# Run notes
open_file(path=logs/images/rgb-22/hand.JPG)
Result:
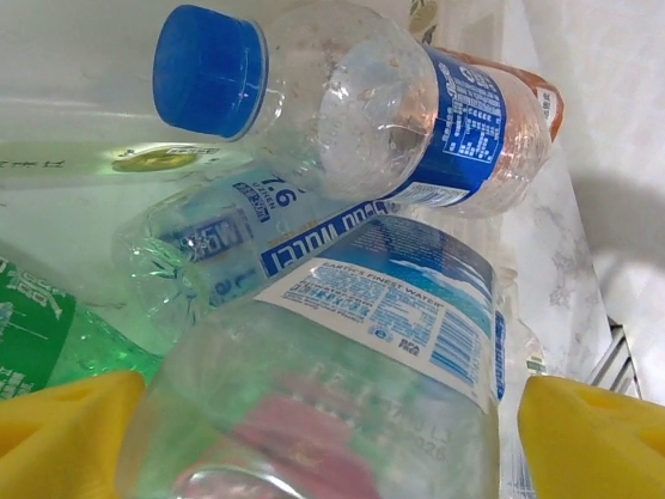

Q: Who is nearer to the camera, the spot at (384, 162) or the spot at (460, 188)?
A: The spot at (384, 162).
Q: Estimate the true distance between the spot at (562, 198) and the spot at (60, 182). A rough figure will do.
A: ~56 centimeters.
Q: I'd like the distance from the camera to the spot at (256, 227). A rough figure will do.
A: ~15 centimeters.
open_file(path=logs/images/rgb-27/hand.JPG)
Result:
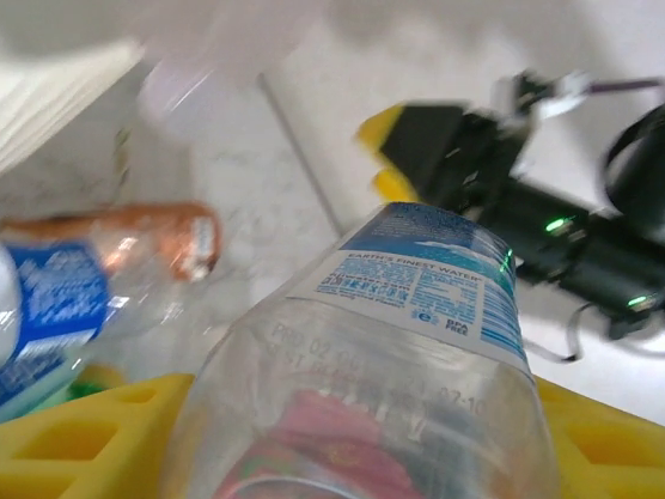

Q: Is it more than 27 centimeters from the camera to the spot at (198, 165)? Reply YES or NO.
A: YES.
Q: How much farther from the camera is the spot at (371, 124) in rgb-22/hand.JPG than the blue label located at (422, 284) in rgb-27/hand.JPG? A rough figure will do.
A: 5 centimeters.
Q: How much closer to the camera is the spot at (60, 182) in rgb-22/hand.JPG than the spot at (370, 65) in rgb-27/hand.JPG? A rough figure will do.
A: 54 centimeters.
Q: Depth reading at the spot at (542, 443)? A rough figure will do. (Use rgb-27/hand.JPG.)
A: ~7 centimeters.
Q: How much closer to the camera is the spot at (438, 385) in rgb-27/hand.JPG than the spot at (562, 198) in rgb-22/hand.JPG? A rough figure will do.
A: 50 centimeters.
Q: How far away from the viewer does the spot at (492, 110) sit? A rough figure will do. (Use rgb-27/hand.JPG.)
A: ~64 centimeters.
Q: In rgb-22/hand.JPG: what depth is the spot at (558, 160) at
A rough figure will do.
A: ~58 centimeters.
